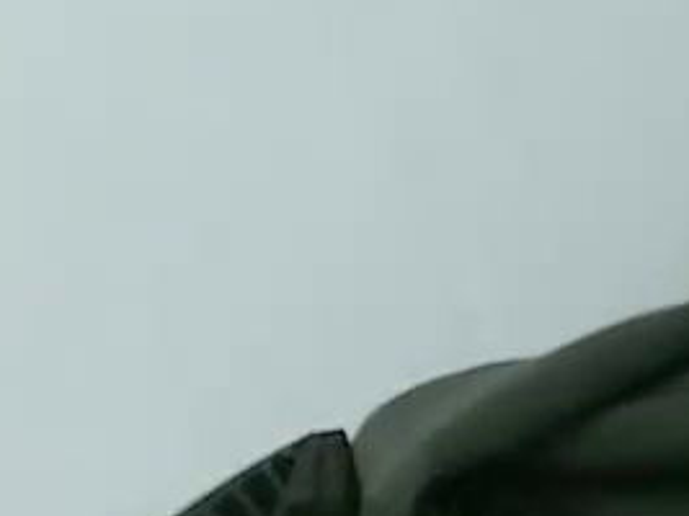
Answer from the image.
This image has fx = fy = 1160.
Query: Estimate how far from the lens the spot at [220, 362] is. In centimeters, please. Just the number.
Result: 50.9
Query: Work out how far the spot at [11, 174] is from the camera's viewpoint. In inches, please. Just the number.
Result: 19.0
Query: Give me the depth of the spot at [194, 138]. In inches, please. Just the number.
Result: 18.8
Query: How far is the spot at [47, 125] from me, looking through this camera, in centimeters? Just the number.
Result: 47.7
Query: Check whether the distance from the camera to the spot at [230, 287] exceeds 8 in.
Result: Yes.
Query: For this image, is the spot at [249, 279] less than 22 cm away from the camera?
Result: No.
